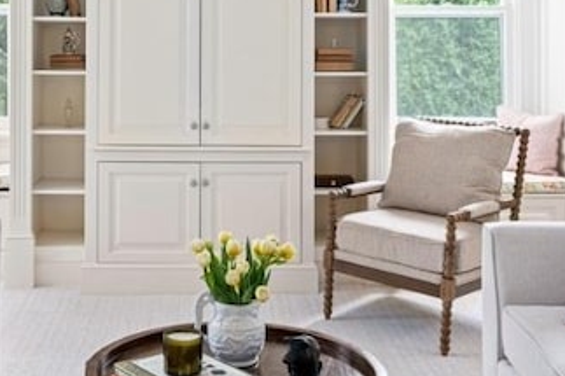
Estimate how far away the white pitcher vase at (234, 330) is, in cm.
208.6
